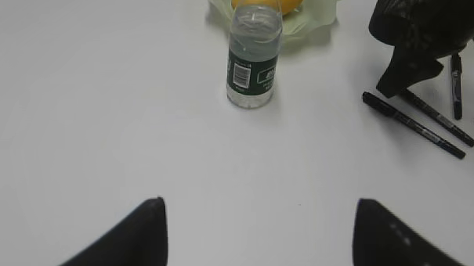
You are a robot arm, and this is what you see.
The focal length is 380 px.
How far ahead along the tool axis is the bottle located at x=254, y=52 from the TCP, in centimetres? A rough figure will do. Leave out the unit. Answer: 32
